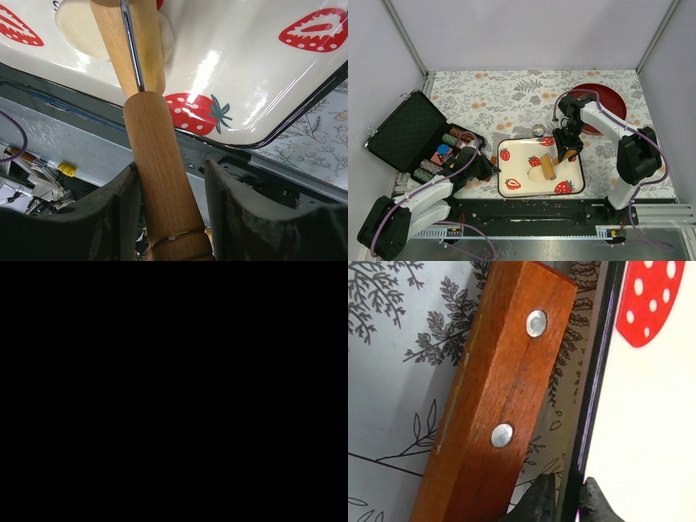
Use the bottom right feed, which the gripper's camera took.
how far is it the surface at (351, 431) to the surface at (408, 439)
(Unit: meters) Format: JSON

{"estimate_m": 0.015}

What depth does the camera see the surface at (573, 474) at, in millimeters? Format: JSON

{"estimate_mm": 130}

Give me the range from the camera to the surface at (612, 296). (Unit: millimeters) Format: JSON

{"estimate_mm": 124}

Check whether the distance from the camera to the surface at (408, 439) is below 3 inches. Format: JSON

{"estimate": false}

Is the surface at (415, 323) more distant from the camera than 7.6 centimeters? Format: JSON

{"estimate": true}

